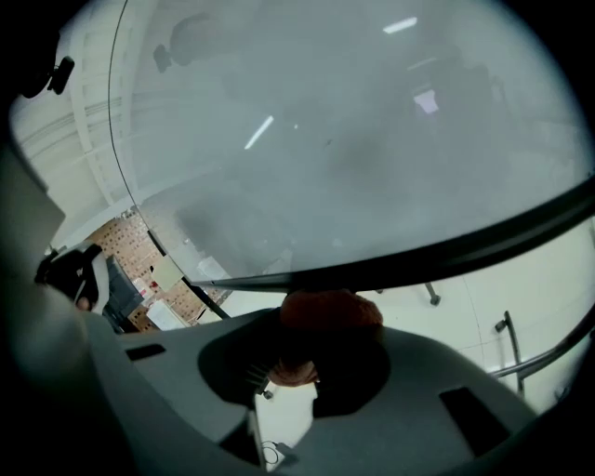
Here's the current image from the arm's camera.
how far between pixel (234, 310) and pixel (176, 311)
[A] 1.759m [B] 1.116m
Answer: B
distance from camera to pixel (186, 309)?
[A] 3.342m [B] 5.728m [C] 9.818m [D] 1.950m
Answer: D
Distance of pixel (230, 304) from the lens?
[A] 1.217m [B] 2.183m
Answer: B
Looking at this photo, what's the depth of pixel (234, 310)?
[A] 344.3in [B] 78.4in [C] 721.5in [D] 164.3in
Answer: B
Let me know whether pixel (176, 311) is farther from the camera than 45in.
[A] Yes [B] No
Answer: A
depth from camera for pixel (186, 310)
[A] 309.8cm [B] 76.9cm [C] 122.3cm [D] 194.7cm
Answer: D
